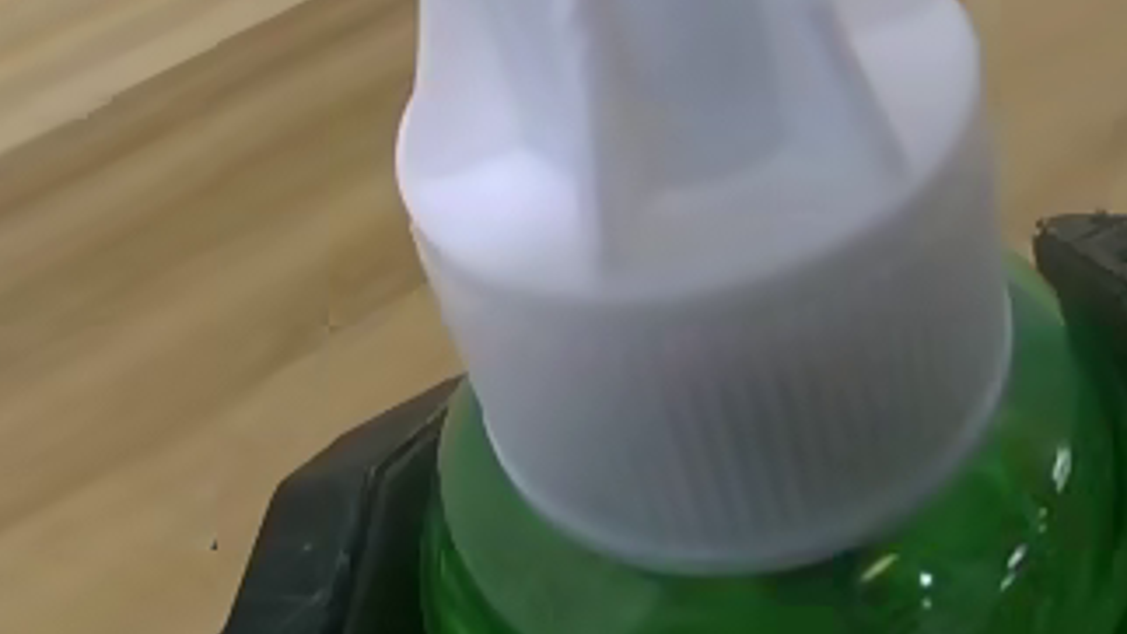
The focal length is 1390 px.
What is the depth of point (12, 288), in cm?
15.9
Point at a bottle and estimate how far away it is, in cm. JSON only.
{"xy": [792, 541], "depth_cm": 6.6}
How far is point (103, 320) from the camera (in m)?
0.152
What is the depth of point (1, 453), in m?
0.138
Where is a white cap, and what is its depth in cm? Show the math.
Pixel: (701, 155)
Endpoints: (418, 70), (961, 7)
Apparent size = sqrt((961 - 418)^2 + (70 - 7)^2) = 547 px
True size ≈ 2.5 cm
Depth = focal length * true size / apparent size = 1390 * 2.5 / 547 = 6.4 cm
